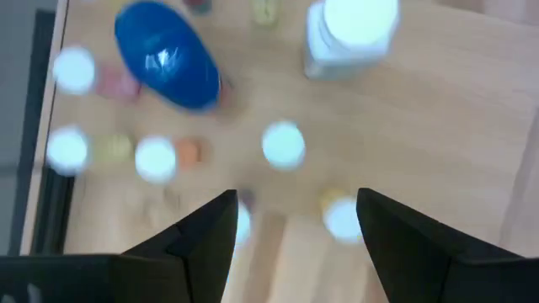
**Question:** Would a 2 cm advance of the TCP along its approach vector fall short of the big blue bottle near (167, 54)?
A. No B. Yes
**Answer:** B

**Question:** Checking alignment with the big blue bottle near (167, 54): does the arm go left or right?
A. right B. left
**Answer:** B

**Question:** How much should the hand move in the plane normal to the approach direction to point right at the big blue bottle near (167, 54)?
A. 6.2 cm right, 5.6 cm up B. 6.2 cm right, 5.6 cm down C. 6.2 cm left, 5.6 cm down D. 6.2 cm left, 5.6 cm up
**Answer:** D

